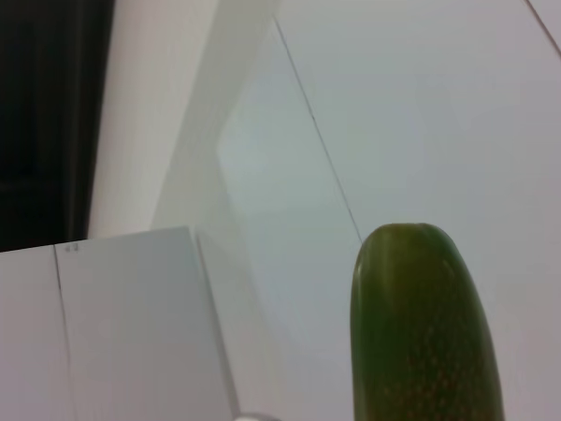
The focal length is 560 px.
the depth at the point at (424, 202)?
[A] 1.04 meters
[B] 0.21 meters
[C] 0.61 meters
[D] 0.36 meters
=> [C] 0.61 meters
distance camera the point at (65, 301)
[A] 0.89 meters
[B] 1.32 meters
=> [B] 1.32 meters
Is the point at (188, 88) less than 2.7 meters out from the lens?
[A] Yes
[B] No
=> [A] Yes
Could you check which is nearer to the camera, the point at (517, 221) or the point at (193, 21)?
[A] the point at (517, 221)
[B] the point at (193, 21)
=> [A] the point at (517, 221)
